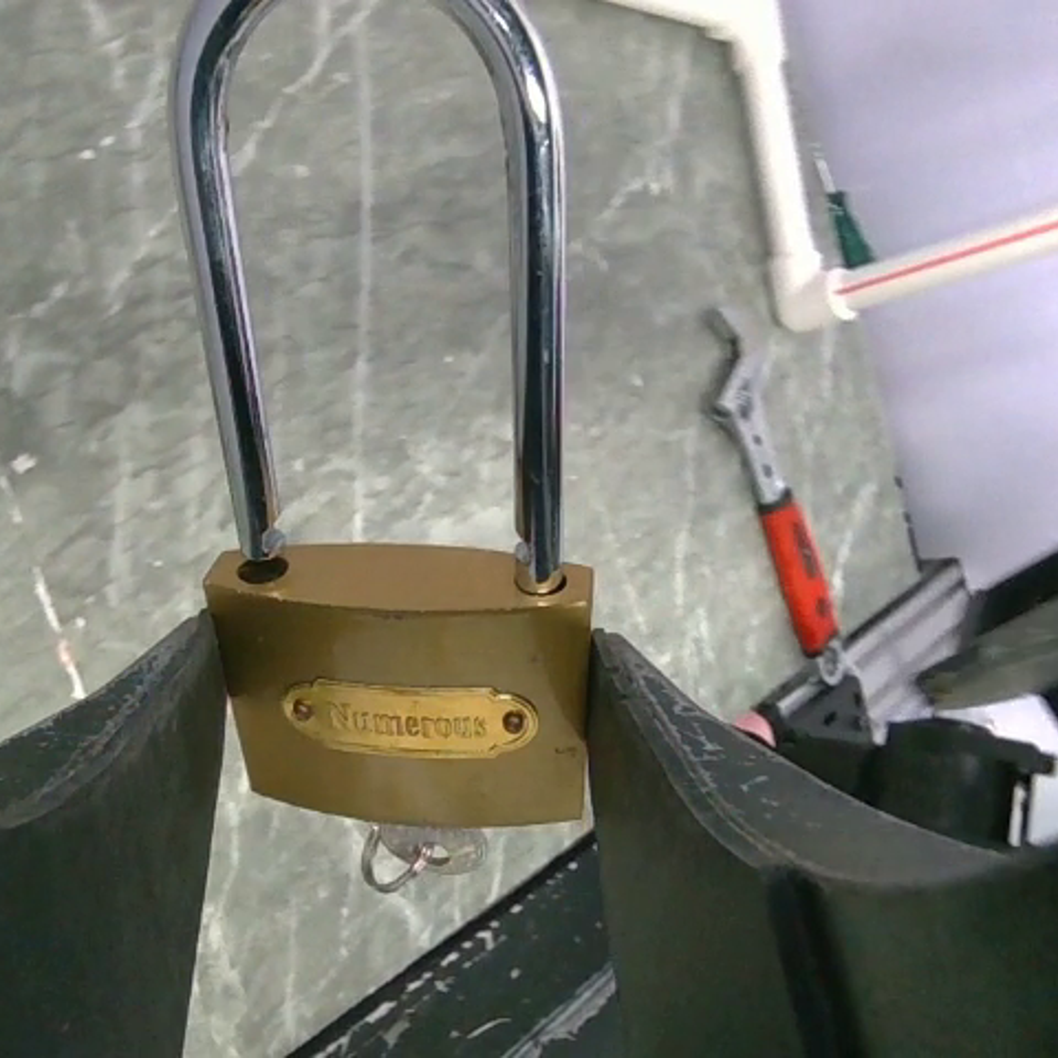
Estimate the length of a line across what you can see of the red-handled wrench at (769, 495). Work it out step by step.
True span ≈ 23.0 cm
Edge pixels: (720, 310), (812, 657)
Span in pixels = sqrt((812 - 720)^2 + (657 - 310)^2) = 359 px
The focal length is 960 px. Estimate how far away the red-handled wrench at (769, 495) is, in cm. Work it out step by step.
Distance = focal length * true span / span in pixels = 960 * 23.0 / 359 = 61.5 cm
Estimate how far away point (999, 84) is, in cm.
63.5
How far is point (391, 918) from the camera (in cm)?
41.6
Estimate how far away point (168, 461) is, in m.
0.370
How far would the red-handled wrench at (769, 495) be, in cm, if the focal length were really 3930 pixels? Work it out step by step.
Distance = focal length * true span / span in pixels = 3930 * 23.0 / 359 = 251.8 cm
